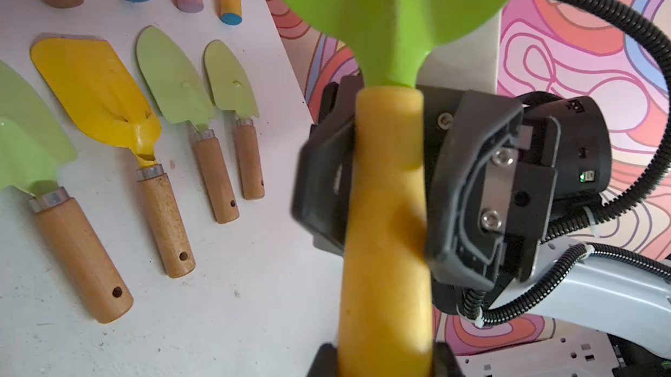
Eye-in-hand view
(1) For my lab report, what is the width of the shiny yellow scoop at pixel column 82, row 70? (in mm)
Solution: About 53 millimetres
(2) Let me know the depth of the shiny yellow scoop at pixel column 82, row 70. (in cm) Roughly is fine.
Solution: About 26 centimetres
